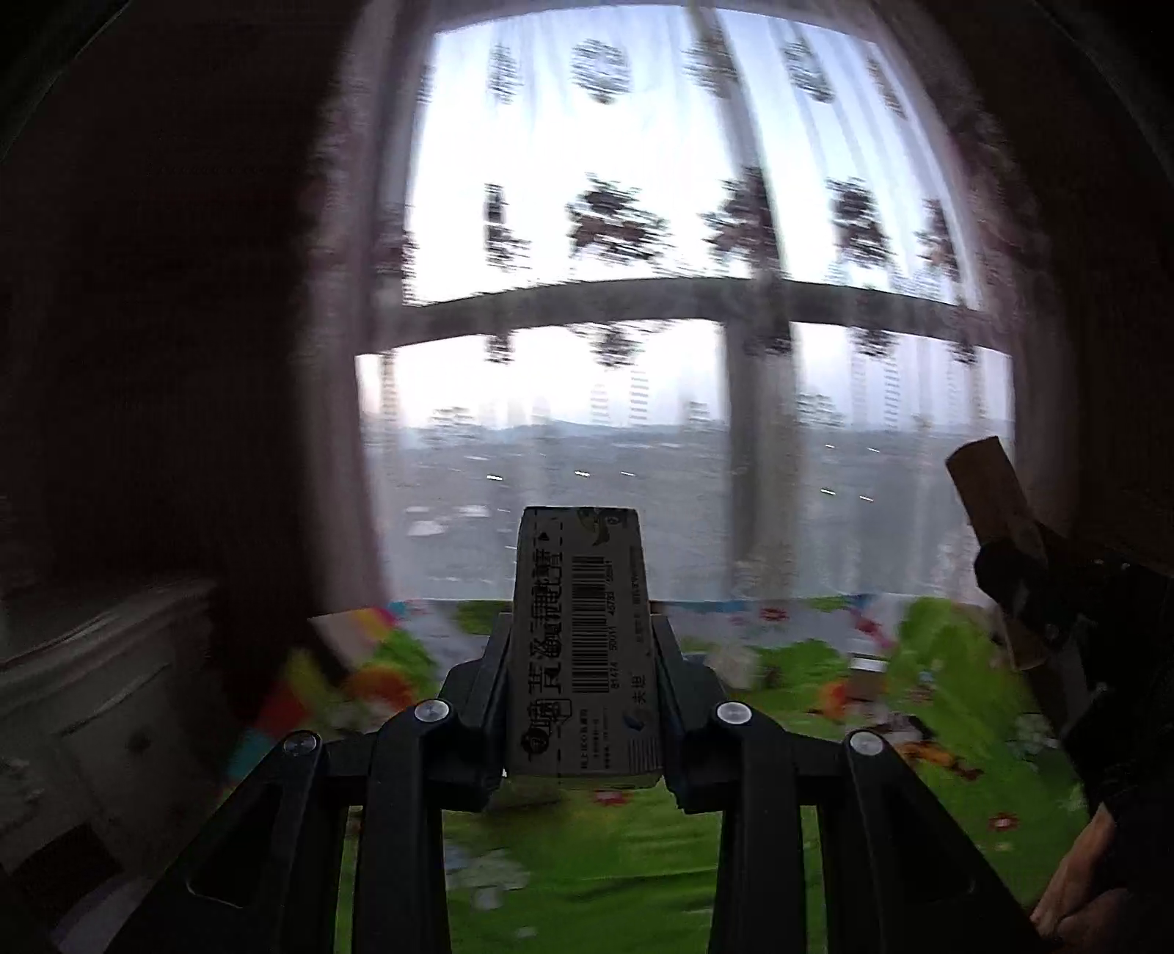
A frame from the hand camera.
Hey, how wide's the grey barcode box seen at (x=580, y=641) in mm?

34mm

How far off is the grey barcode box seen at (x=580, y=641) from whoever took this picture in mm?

103mm

